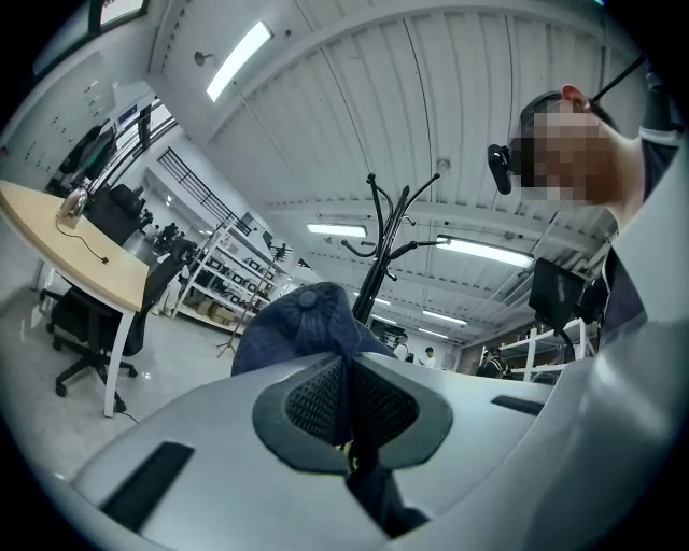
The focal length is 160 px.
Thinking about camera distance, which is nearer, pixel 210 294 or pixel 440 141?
pixel 440 141

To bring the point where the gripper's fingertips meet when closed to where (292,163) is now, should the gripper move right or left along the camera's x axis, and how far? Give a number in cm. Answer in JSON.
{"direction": "left", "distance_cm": 75.5}

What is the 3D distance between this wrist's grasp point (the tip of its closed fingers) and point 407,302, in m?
4.874

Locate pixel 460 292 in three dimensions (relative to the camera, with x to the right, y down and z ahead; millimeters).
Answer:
(2299, 372, 2822)

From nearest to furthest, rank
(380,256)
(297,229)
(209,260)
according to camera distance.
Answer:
(380,256) < (209,260) < (297,229)

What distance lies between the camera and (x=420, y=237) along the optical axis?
7.569 feet

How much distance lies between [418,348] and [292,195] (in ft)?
16.845

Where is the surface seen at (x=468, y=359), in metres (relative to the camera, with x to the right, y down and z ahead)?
(3.754, 2.615, 3.859)

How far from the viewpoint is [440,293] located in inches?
136.71

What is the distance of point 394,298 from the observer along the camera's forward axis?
4.643 m

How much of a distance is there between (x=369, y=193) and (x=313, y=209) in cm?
100.5

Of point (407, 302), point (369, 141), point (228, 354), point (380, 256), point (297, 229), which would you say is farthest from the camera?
point (407, 302)

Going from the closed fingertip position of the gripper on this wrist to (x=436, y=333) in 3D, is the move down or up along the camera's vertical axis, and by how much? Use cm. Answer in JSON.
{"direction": "down", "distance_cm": 168.4}

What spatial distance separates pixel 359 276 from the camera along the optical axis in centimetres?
425.2

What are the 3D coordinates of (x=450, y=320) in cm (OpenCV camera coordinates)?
(280.5, 123.6, 377.0)

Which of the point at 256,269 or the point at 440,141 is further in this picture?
the point at 256,269

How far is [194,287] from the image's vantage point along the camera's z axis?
2.376 metres

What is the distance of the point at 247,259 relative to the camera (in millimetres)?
2938

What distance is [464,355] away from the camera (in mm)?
3985

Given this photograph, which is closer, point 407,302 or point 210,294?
point 210,294

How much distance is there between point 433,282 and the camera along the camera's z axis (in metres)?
3.113

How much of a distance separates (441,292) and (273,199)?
418.8cm

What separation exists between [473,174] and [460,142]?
1.166ft

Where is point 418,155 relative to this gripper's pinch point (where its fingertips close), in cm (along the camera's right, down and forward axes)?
(72.0, -121.8, 120.6)

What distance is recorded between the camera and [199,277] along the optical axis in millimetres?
2219

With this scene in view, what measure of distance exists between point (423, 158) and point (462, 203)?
684 millimetres

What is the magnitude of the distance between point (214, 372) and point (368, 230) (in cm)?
295.9
